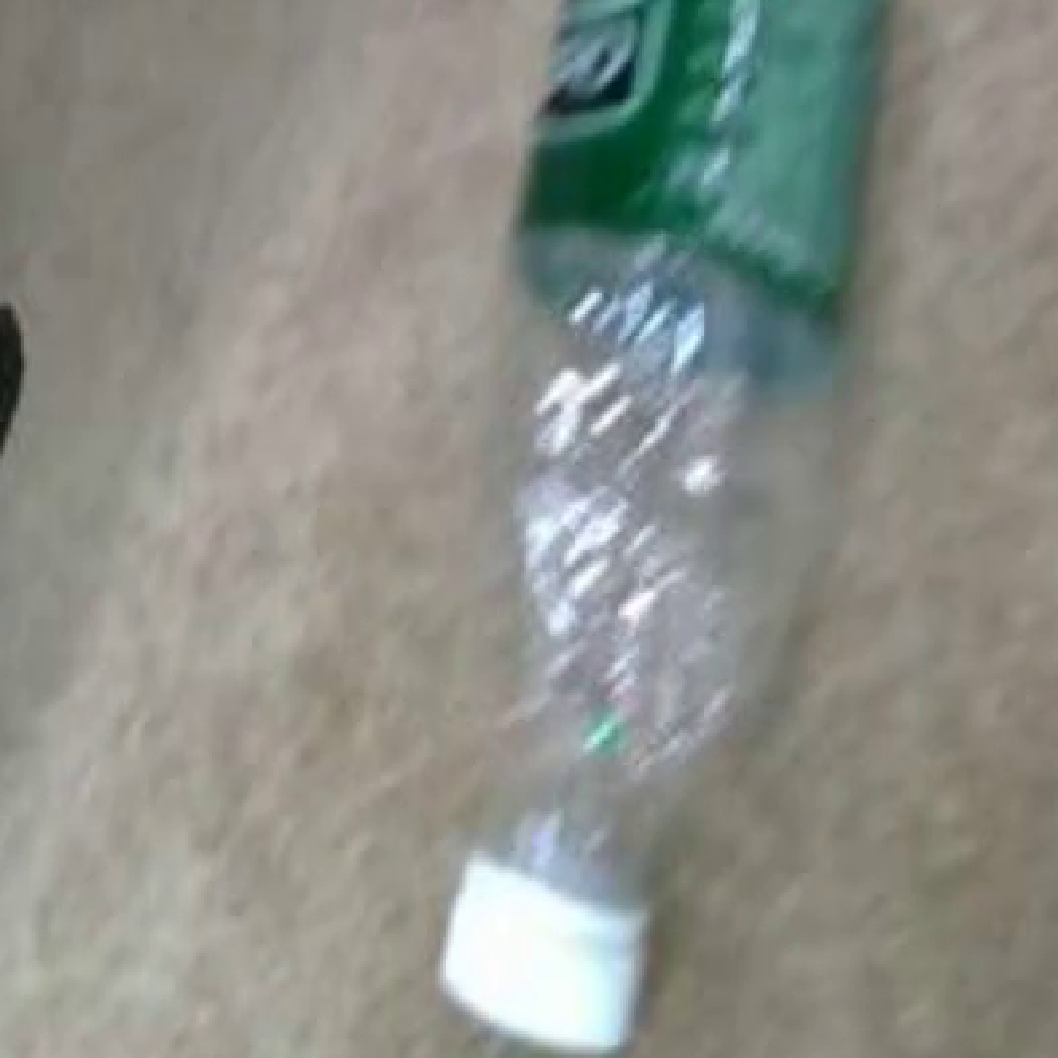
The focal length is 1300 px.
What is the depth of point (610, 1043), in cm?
21.3
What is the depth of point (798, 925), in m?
0.225
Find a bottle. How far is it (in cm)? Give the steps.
Pixel: (718, 52)
Endpoints: (518, 345), (835, 383)
Span in pixels = √((835 − 518)² + (383 − 345)²) = 319 px
Actual span ≈ 5.4 cm
Distance = focal length × actual span / span in pixels = 1300 × 5.4 / 319 = 22.0 cm
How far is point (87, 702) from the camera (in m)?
0.293
